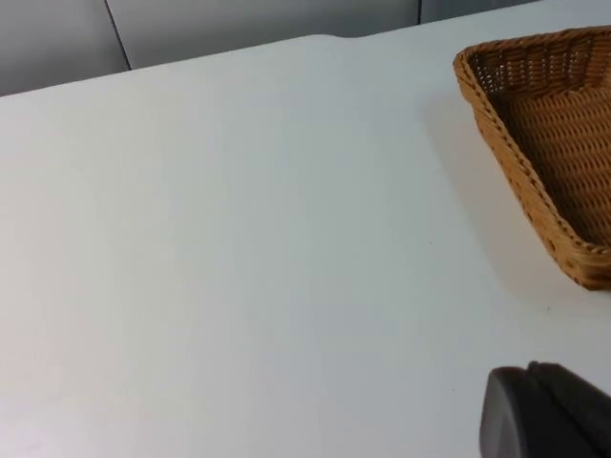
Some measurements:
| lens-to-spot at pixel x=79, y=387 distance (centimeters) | 45 |
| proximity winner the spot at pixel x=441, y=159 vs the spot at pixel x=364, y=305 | spot at pixel x=364, y=305 |
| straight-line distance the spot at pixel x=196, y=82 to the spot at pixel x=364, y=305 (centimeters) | 39 |
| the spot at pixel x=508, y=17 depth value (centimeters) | 76 |
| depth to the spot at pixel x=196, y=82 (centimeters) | 72 |
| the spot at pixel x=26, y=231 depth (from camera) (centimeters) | 57 |
